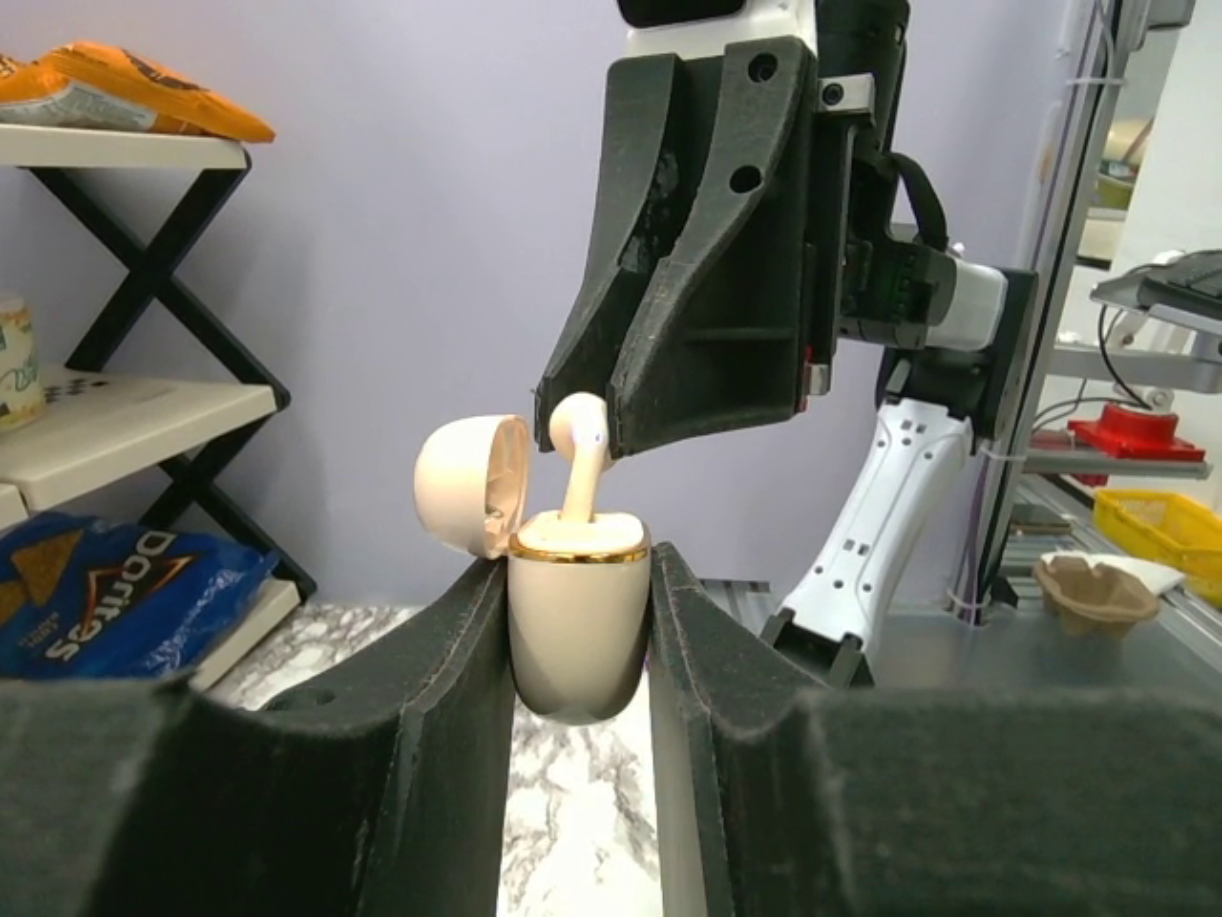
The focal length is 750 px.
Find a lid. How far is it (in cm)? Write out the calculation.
Location: (472, 467)
Edges: (463, 551), (478, 417)
Size in the image = √((478 - 463)² + (551 - 417)²) = 135 px
Actual size ≈ 2.3 cm
Distance = focal length · actual size / size in the image = 750 · 2.3 / 135 = 12.8 cm
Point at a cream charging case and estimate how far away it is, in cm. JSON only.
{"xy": [579, 574], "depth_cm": 12.1}
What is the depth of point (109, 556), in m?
0.664
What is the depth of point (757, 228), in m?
0.202
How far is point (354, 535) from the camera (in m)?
0.791
